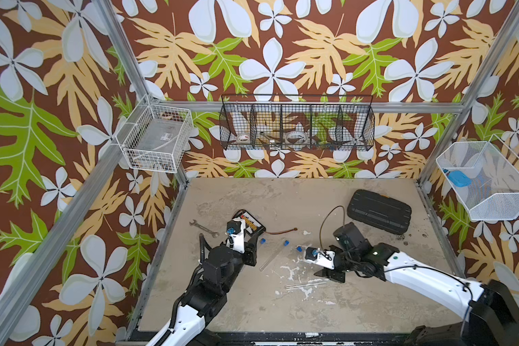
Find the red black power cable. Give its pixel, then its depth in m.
(296, 228), 1.048 m
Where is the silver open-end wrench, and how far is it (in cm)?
(213, 234), 103.1 cm
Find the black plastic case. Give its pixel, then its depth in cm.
(367, 207), 105.0 cm
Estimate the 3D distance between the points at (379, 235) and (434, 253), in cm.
21.4
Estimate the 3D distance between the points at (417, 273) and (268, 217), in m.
0.678
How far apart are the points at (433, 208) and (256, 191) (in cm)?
84.5
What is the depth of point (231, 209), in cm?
111.9
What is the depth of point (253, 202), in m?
1.148
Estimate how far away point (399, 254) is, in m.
0.584
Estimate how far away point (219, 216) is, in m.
1.094
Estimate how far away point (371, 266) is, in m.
0.593
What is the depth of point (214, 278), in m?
0.562
